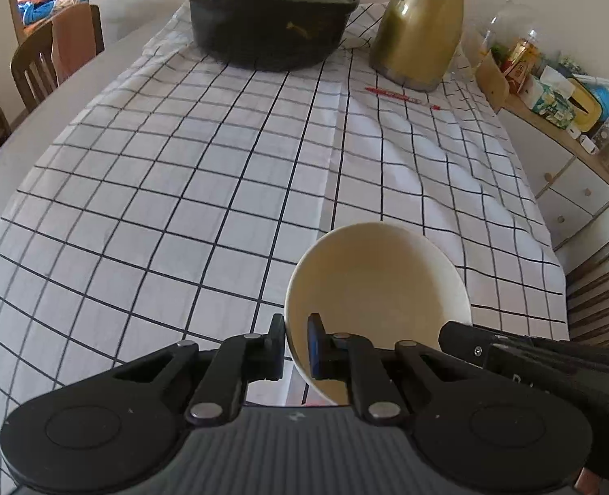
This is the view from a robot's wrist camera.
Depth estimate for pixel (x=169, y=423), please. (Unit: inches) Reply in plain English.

In camera coordinates, pixel (x=169, y=423) has a depth of 2.0in.

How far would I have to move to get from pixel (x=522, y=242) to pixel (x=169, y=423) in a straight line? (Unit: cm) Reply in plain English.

The 3D distance between pixel (x=522, y=242) and pixel (x=169, y=423) comes to 40.2cm.

